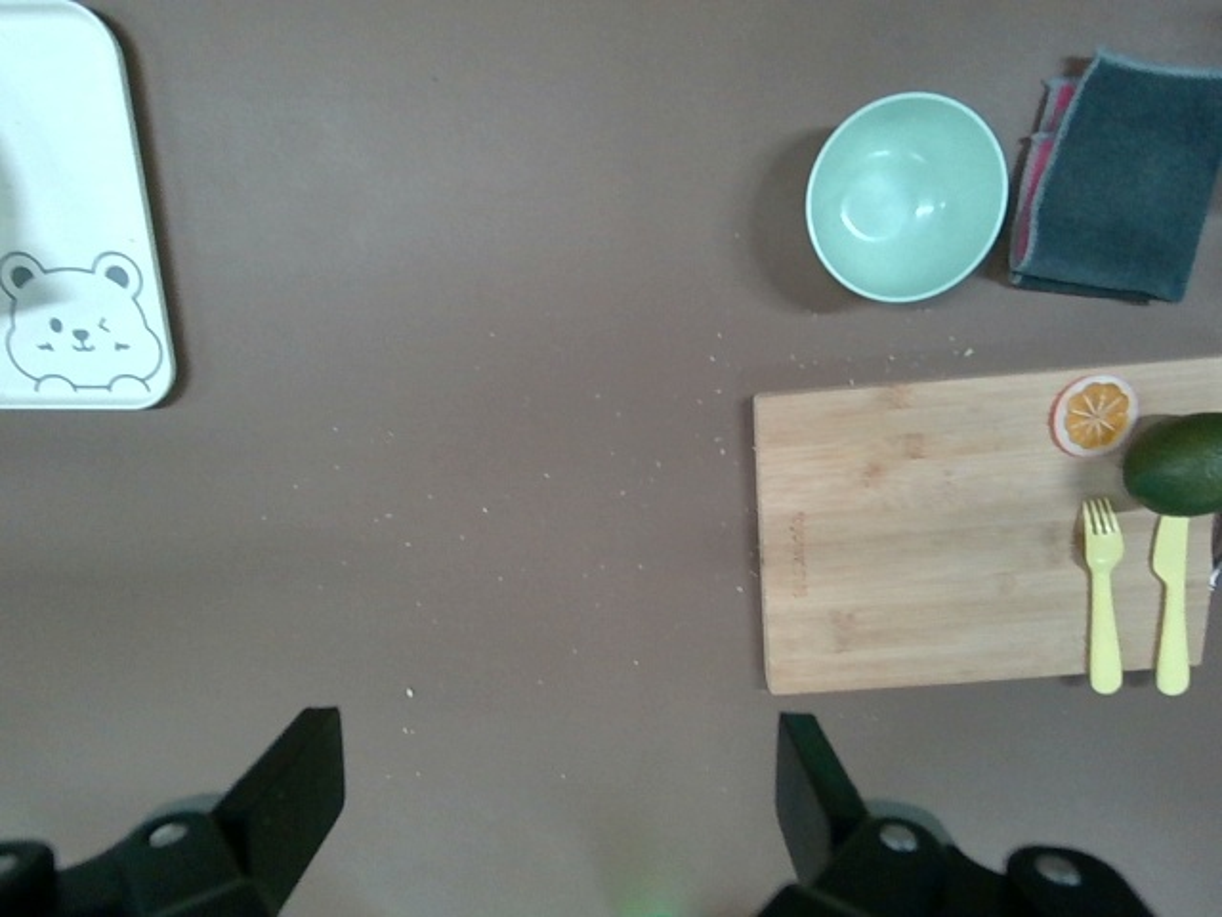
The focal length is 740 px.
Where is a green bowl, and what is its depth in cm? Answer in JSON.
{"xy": [909, 186], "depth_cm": 47.2}
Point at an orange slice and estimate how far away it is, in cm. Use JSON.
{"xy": [1096, 409], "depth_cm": 50.4}
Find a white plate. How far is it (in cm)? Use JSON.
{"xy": [83, 304], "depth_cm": 52.9}
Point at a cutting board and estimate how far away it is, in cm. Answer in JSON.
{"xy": [923, 501], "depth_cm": 53.0}
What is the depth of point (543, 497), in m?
0.558
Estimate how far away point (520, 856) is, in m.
0.647
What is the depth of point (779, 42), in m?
0.470
